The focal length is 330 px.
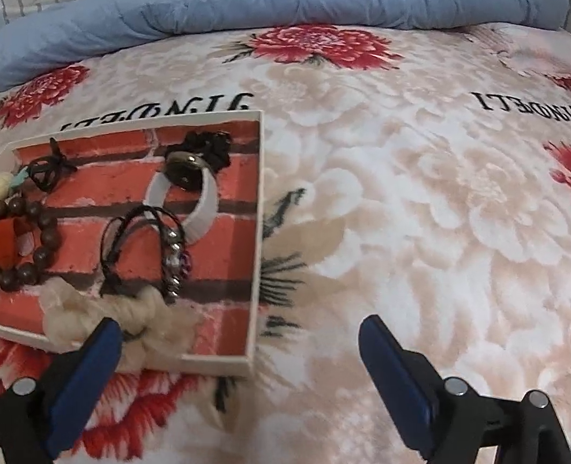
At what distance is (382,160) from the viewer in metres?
0.289

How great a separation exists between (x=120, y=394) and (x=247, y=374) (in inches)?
3.19

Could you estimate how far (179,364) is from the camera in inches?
6.30

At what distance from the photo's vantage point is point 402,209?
25.1cm

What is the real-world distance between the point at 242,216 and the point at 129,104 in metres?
0.278

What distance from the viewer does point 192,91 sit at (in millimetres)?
400

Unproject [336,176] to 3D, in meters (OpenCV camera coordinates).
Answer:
(0.045, -0.047, 0.281)

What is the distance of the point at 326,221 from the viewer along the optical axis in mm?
252

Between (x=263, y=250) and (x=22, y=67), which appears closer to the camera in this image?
(x=263, y=250)

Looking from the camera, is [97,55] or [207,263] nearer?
[207,263]

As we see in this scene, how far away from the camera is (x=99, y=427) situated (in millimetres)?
150

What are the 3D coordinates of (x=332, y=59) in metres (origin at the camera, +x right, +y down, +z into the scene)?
(0.079, -0.261, 0.453)

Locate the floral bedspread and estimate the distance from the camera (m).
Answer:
(425, 196), 0.259 m

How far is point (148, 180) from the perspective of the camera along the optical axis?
0.941ft

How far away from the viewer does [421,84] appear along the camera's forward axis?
0.402 m

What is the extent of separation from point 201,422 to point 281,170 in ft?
0.706

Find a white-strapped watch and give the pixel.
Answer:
[198,196]

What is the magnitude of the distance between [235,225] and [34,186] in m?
0.245

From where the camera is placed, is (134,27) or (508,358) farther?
(134,27)
